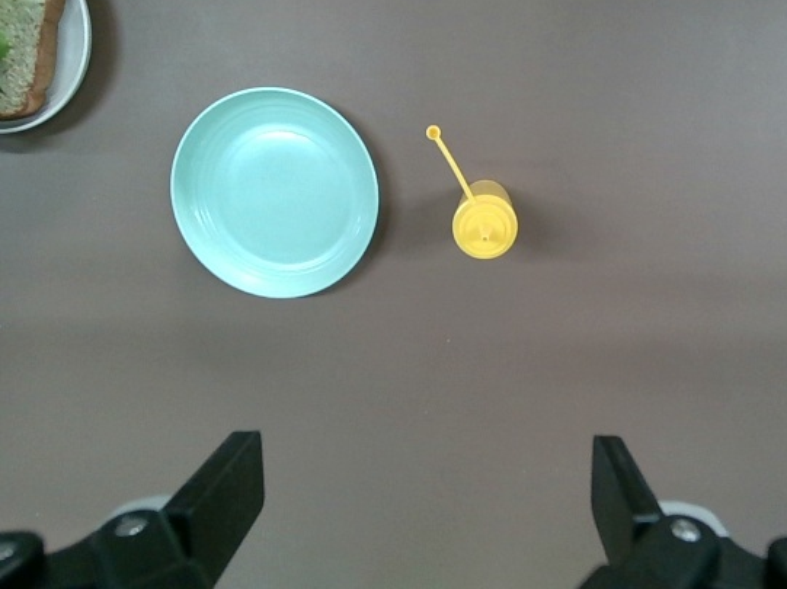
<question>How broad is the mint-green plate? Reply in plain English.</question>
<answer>I'd put it at 7.8 inches.</answer>
